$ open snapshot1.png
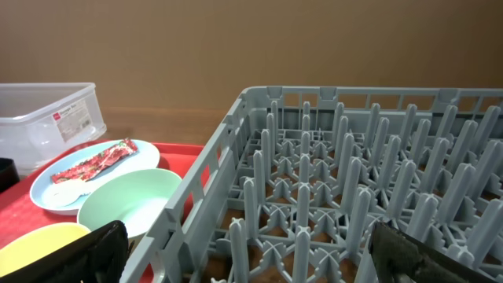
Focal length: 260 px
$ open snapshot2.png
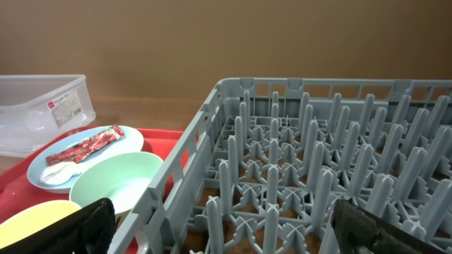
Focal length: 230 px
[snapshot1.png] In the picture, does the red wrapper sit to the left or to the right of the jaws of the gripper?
left

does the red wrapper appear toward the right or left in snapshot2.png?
left

